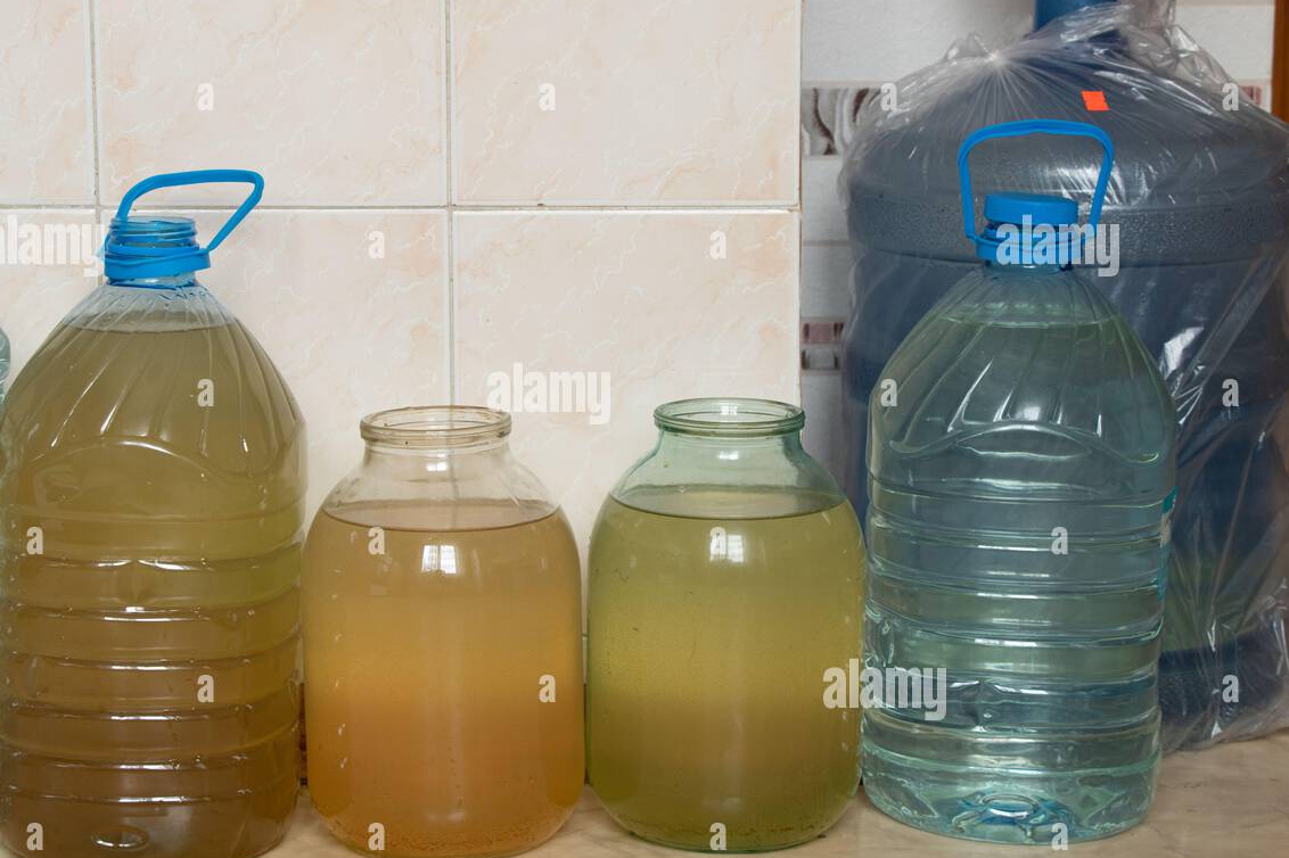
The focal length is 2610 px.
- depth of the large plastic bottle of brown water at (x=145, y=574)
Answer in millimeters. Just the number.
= 1352
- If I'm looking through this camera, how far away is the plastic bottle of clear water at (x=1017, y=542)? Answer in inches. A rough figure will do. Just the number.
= 56
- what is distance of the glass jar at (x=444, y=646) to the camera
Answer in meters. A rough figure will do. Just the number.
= 1.35
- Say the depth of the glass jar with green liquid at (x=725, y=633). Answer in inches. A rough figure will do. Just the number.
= 54
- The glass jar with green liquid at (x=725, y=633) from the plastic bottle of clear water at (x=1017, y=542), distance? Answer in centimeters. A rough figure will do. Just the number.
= 17
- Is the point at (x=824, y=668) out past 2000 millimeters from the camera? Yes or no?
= no
